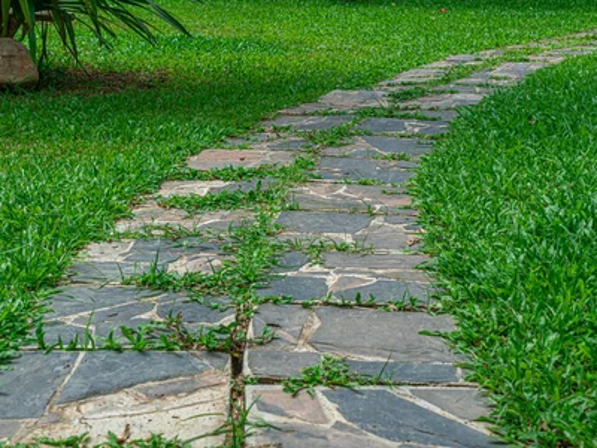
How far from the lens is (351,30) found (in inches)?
502

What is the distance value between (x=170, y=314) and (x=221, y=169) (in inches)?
80.1

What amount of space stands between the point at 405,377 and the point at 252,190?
2.04 metres

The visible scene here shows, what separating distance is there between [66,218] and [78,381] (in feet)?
4.63

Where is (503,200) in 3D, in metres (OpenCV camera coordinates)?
(0.88, -0.10, 3.98)

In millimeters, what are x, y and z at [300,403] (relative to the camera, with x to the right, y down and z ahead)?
(6, 445, 2322)

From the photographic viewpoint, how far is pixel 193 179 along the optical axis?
4676mm

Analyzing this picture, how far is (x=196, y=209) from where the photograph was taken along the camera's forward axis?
4.12 meters

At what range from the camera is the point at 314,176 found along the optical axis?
4672 mm

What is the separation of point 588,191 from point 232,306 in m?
1.76

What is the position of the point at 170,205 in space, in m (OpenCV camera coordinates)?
(-0.56, -0.08, 4.18)

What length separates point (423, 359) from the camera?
259 cm

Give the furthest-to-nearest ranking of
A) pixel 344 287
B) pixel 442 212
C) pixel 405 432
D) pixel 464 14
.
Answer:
1. pixel 464 14
2. pixel 442 212
3. pixel 344 287
4. pixel 405 432

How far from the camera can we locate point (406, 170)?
4857 mm

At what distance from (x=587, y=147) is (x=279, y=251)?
2145 mm

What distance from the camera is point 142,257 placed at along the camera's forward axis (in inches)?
135

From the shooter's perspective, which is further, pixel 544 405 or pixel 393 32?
pixel 393 32

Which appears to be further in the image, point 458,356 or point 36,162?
point 36,162

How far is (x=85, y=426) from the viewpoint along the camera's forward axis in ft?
7.30

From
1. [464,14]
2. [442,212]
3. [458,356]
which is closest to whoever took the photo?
[458,356]

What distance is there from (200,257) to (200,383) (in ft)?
3.40

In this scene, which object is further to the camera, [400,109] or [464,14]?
[464,14]

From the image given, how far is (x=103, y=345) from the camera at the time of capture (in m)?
2.66
